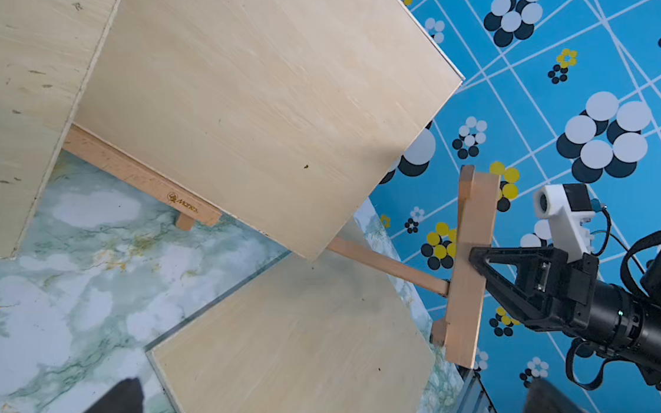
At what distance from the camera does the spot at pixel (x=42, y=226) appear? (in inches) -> 14.3
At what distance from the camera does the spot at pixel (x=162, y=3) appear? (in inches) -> 13.9
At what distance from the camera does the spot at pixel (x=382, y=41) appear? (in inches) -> 15.6
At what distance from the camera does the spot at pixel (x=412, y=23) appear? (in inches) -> 15.5
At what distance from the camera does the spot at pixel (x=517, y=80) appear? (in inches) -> 28.6
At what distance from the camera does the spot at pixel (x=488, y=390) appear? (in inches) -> 33.5
